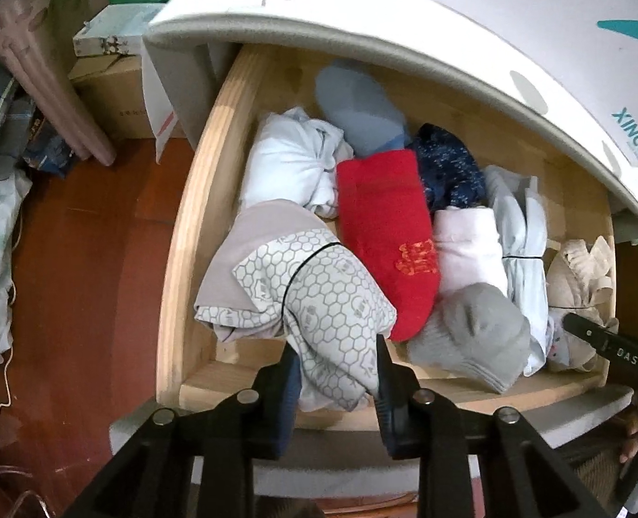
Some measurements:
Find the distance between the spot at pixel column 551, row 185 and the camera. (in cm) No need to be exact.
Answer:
29 centimetres
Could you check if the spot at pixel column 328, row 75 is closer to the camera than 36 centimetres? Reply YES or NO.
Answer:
YES
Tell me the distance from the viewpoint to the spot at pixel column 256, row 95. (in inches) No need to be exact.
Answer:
8 inches
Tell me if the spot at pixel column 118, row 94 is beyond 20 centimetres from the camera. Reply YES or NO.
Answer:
YES
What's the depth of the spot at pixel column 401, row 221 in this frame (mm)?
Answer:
186 millimetres
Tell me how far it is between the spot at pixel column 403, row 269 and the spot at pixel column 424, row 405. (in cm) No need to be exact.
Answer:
12 centimetres
